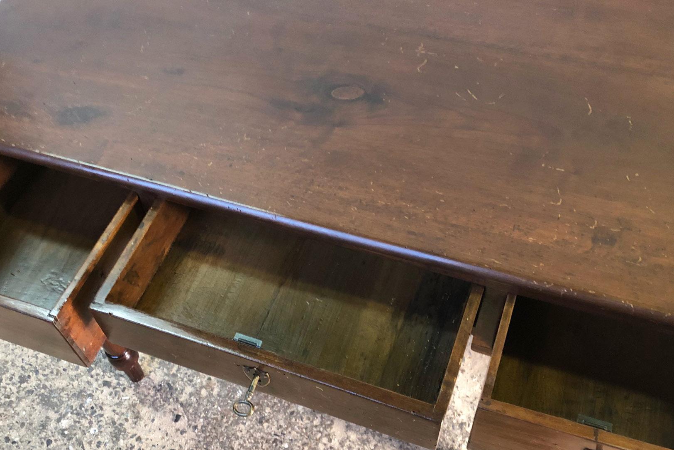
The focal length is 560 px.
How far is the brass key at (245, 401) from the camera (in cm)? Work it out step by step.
Opposite edges: (257, 368), (244, 417)
Actual span ≈ 6.5 cm
Span in pixels = √((257 − 244)² + (417 − 368)²) = 51 px
Distance from the camera = focal length × actual span ÷ span in pixels = 560 × 6.5 ÷ 51 = 71.4 cm
